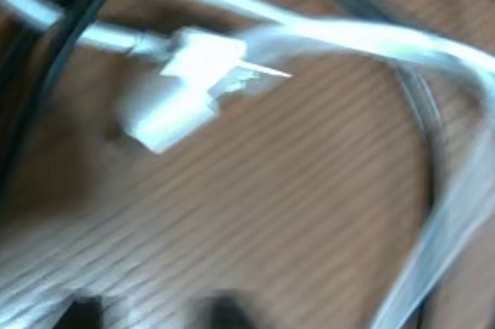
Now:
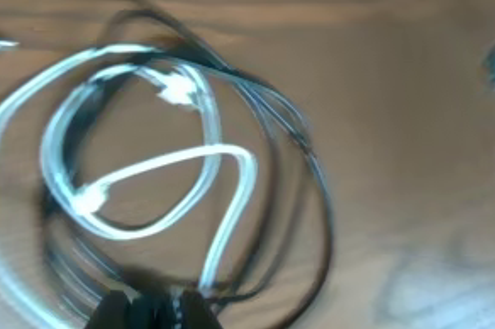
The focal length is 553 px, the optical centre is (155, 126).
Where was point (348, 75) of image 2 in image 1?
out of view
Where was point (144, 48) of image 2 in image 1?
out of view
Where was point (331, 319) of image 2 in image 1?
out of view
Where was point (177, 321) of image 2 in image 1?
on the gripper
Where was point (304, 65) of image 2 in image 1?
out of view
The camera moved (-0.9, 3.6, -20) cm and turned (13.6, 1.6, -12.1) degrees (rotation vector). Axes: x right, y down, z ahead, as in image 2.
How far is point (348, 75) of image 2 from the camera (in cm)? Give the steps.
In image 1: out of view, so can't triangulate
Depth: about 40.2 cm
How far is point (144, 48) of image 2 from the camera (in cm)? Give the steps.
In image 1: out of view, so can't triangulate
Depth: about 32.3 cm
